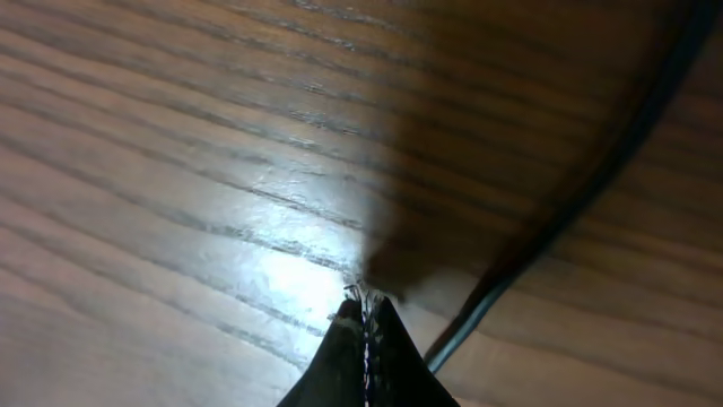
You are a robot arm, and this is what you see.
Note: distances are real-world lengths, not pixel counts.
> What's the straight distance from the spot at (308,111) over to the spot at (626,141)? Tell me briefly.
Around 7.3 cm.
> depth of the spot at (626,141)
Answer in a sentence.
Its depth is about 8.2 cm.
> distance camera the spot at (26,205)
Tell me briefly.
11.4 cm.
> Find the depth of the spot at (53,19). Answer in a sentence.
The depth is 9.1 cm.
